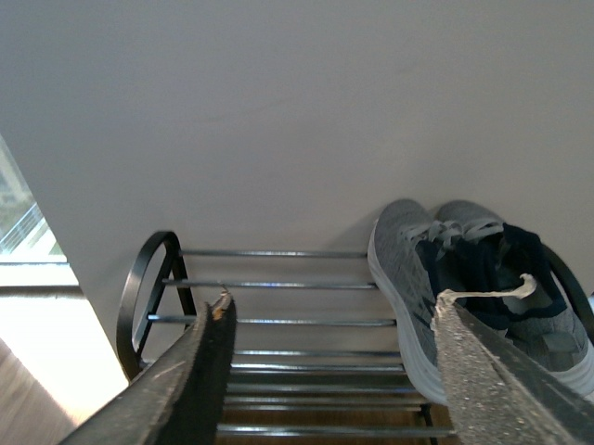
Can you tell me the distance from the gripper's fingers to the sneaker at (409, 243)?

32.5 centimetres

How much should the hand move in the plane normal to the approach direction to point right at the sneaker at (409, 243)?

right: 11.5 centimetres, down: 14.8 centimetres

